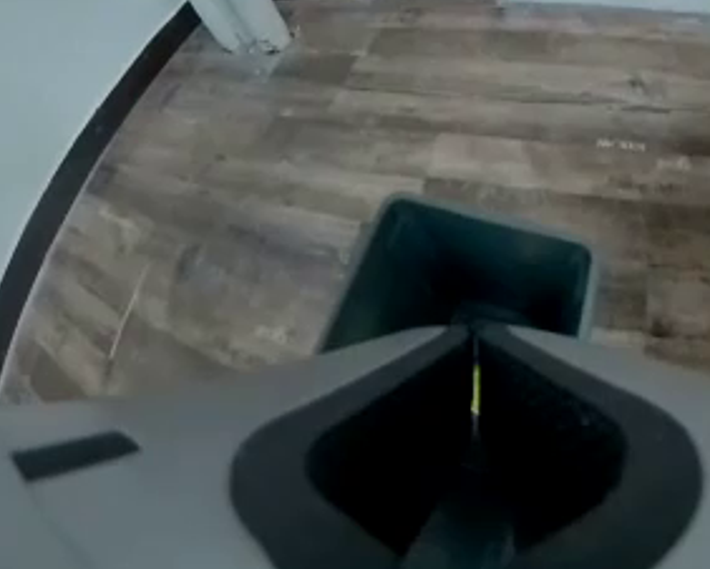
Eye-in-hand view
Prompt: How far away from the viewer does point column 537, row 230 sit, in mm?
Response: 252

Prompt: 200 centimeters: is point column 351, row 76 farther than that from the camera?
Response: nope

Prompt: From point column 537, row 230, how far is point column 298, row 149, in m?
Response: 0.60

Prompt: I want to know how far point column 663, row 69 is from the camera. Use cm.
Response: 48

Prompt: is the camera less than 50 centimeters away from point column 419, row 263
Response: yep

